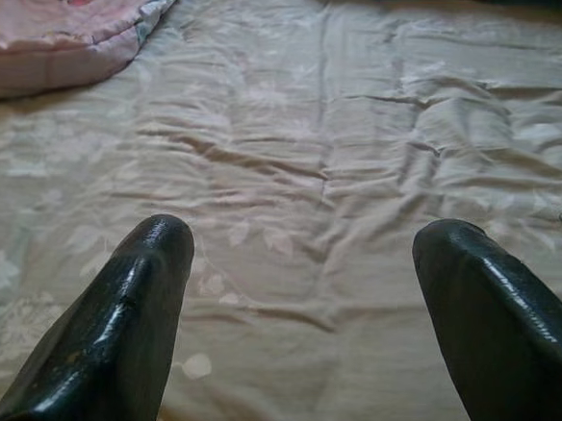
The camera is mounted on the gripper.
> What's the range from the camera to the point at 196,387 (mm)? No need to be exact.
roughly 288 mm
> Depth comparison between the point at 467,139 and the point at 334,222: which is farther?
the point at 467,139
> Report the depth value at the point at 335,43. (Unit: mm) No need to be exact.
roughly 772 mm
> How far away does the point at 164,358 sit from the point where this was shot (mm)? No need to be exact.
roughly 80 mm
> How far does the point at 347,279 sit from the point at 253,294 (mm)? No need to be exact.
roughly 91 mm
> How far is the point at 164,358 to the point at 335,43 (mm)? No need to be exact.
roughly 793 mm
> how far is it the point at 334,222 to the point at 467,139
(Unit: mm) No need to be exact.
roughly 270 mm
